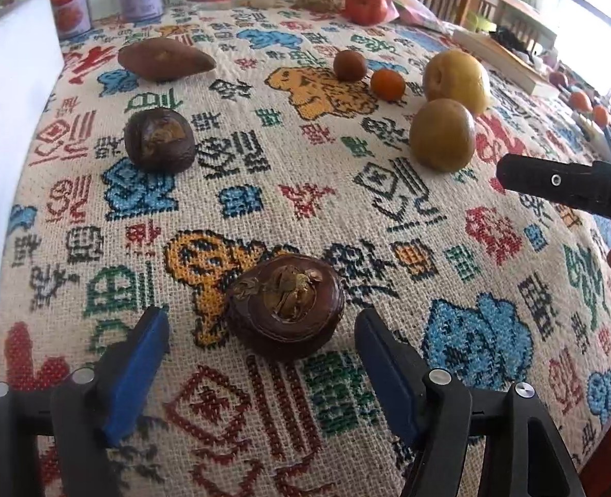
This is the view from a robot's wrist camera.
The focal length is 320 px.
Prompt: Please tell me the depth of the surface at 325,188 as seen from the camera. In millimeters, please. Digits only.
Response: 172

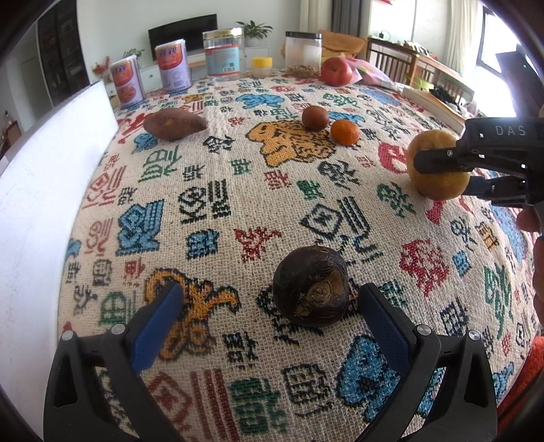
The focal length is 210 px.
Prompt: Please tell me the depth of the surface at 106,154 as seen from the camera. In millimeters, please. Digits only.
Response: 213

